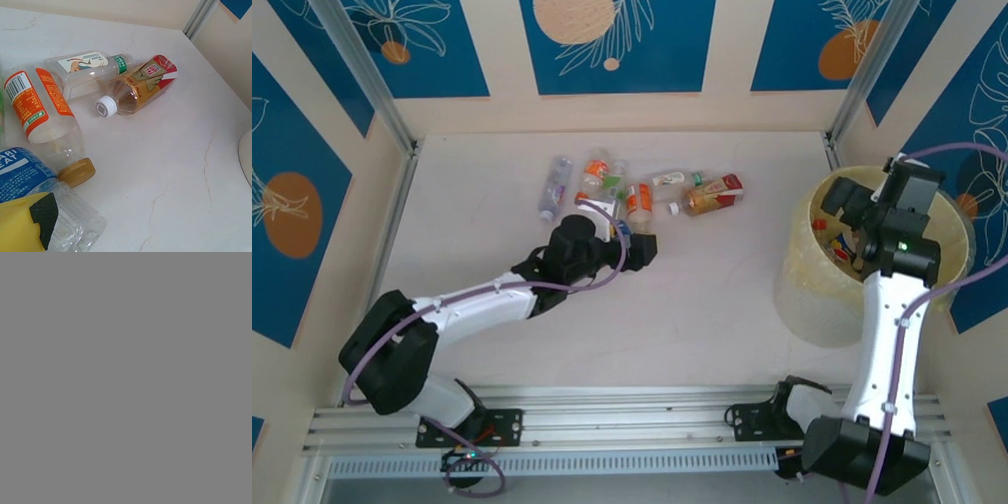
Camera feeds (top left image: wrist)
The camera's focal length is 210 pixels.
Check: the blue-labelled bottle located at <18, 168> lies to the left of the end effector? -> Yes.
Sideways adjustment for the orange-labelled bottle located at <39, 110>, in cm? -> 13.1 centimeters to the left.
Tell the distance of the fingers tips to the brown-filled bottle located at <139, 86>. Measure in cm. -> About 24.7 centimeters.
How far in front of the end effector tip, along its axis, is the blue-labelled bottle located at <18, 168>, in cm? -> About 7.5 centimeters.
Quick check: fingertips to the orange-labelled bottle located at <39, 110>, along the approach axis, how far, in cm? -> About 14.3 centimeters.
